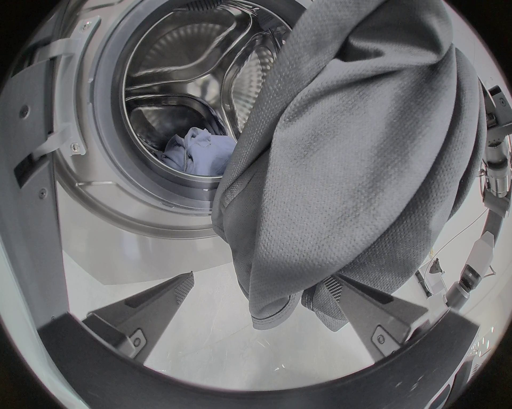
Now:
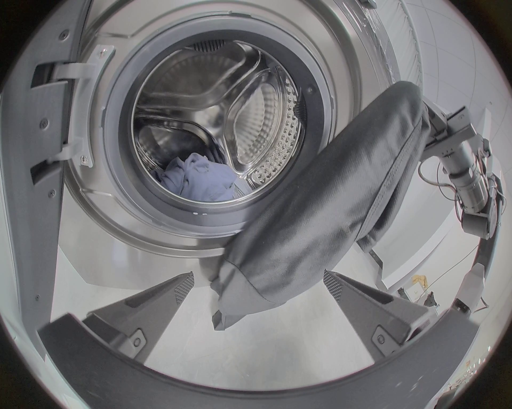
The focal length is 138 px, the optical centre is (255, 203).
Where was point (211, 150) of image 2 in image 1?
[210, 123]
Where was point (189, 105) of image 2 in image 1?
[179, 78]
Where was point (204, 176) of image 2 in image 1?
[208, 150]
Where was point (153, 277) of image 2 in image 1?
[170, 264]
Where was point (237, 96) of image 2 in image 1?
[231, 63]
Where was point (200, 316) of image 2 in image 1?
[221, 295]
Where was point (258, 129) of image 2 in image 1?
[255, 96]
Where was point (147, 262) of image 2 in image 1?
[162, 249]
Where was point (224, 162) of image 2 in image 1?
[225, 134]
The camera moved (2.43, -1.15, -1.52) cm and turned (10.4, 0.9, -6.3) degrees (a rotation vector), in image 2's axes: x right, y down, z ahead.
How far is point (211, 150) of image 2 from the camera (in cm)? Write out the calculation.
Same point in image 1: (210, 123)
Lens distortion: too large to triangulate
Depth by eye ≈ 43.5 cm
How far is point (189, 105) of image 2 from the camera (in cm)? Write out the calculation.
Same point in image 1: (179, 78)
Lens distortion: too large to triangulate
Depth by eye ≈ 30.8 cm
